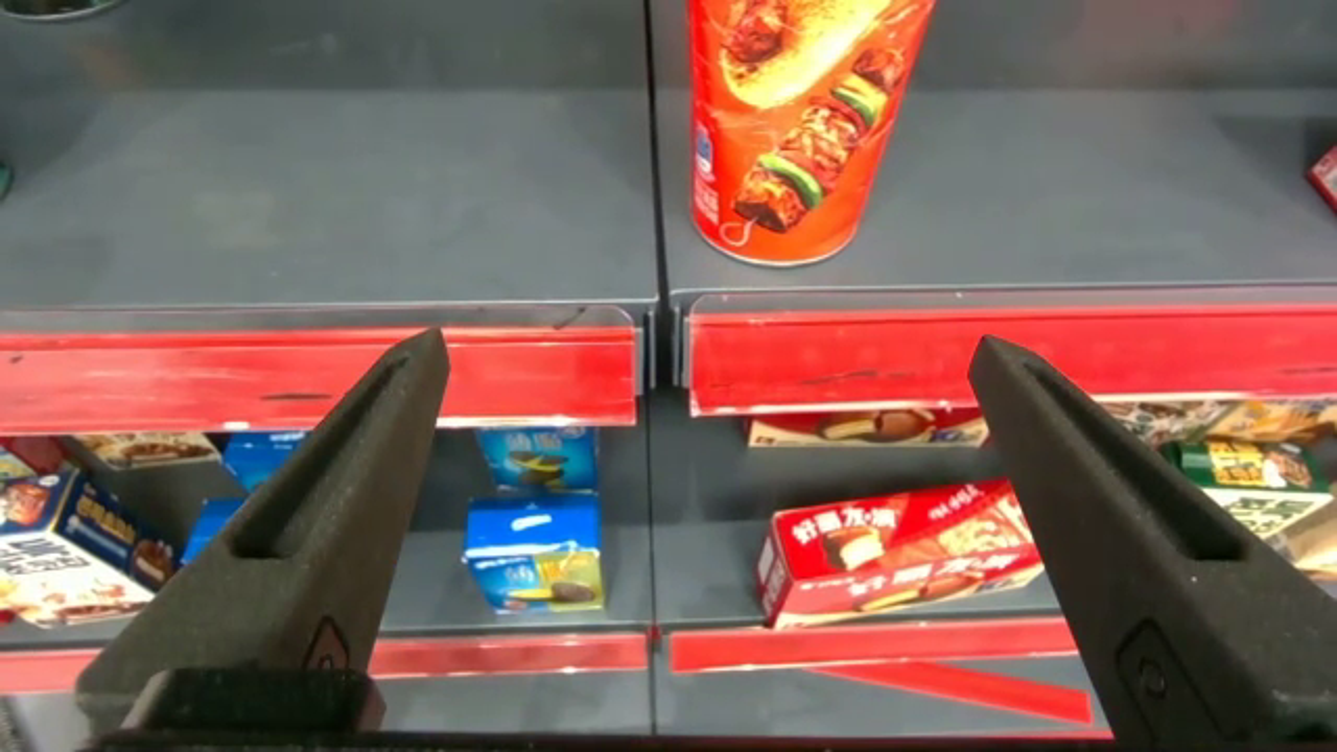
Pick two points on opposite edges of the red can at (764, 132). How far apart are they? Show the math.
Actual span ~ 6.2 cm
Opposite edges: (694, 132), (890, 132)
Span in the image = 890 - 694 = 196 px
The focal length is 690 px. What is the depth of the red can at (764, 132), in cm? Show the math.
Distance = focal length * actual span / span in the image = 690 * 6.2 / 196 = 21.8 cm
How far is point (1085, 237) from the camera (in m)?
0.26
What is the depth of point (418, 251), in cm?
26.0
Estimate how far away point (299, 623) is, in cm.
7.1
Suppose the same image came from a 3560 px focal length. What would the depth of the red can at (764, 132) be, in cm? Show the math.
Distance = focal length * actual span / span in the image = 3560 * 6.2 / 196 = 112.6 cm
